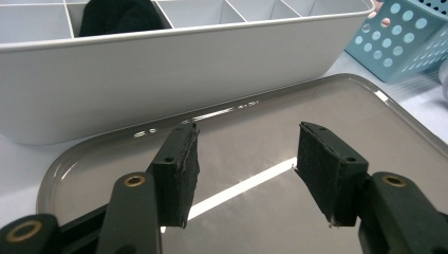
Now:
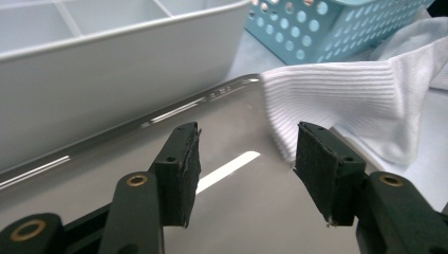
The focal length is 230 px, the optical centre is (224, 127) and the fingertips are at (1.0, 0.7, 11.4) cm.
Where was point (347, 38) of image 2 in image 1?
[432, 53]
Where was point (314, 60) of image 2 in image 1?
[400, 69]
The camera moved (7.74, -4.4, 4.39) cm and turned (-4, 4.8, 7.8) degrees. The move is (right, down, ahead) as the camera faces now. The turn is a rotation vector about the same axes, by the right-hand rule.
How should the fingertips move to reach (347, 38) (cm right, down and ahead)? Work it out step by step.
Match in image 1: (432, 53)
Lens distortion: small
Without the rotation = (432, 53) rotated by (4, -4.8, -7.8) degrees = (392, 15)
Shift in x = 392 − 347 = 45 px
Pixels from centre = 392 − 224 = 168 px
Depth = (focal length × move right − pixels from centre × move ahead) / shift = (230 × 7.74 − 168 × 4.39) / 45 = (1780.2 − 737.52) / 45 = 1042.68 / 45 = 23.2 cm
Right of the camera = (x − centre x) × depth / focal length = (347 − 224) × 23.2 / 230 = 12.4 cm
Down from the camera = (y − centre y) × depth / focal length = (38 − 127) × 23.2 / 230 = -9.0 cm
From the fingertips = (right, down, depth) − fingertips = (12.4, -9.0, 23.2) − (1.0, 0.7, 11.4) = (11.4, -9.7, 11.8) cm
Would closing now pinch that exact spot? no
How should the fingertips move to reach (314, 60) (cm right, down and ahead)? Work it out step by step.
Match in image 1: (400, 69)
Lens distortion: small
Without the rotation = (400, 69) rotated by (4, -4.8, -7.8) degrees = (365, 34)
Shift in x = 365 − 314 = 51 px
Pixels from centre = 365 − 224 = 141 px
Depth = (focal length × move right − pixels from centre × move ahead) / shift = (230 × 7.74 − 141 × 4.39) / 51 = (1780.2 − 618.99) / 51 = 1161.21 / 51 = 22.8 cm
Right of the camera = (x − centre x) × depth / focal length = (314 − 224) × 22.8 / 230 = 8.9 cm
Down from the camera = (y − centre y) × depth / focal length = (60 − 127) × 22.8 / 230 = -6.6 cm
From the fingertips = (right, down, depth) − fingertips = (8.9, -6.6, 22.8) − (1.0, 0.7, 11.4) = (7.9, -7.3, 11.4) cm
Would closing now pinch that exact spot? no
